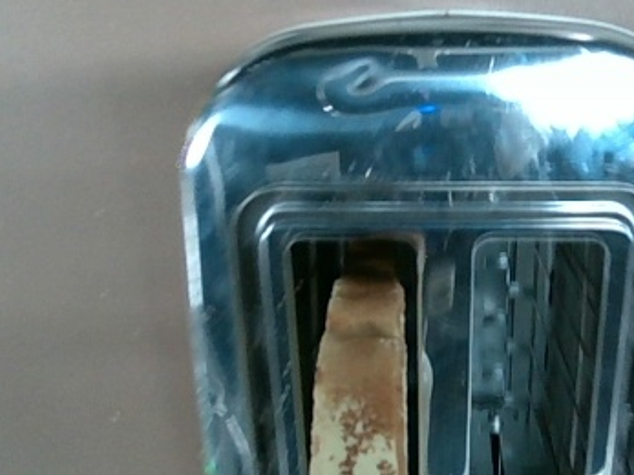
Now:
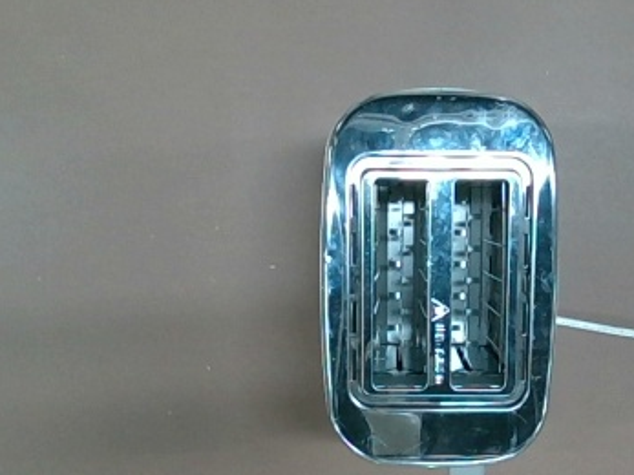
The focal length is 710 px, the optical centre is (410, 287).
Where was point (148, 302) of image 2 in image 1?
[21, 327]
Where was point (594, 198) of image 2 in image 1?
out of view
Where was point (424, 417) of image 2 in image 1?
out of view
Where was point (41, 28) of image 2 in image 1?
out of view
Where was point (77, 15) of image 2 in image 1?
out of view
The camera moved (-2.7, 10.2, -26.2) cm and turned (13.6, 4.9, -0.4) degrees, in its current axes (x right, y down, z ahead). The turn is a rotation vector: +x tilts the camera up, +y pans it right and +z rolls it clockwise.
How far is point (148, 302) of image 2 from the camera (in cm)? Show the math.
In image 1: (21, 327)
Lens distortion: small
Without the rotation = (21, 327) rotated by (-13.6, -4.9, 0.4) degrees = (-83, 506)
Shift in x = -83 − 148 = -231 px
Pixels from centre = -83 − 410 = -493 px
Depth = (focal length × move right − pixels from centre × move ahead) / shift = (710 × (-2.7) − (-493) × (-26.2)) / (-231) = (-1917 − 12916.6) / (-231) = -14833.6 / (-231) = 64.2 cm
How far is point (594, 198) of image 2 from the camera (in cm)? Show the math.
In image 1: out of view, so can't triangulate
Estimated depth ≈ 63.5 cm
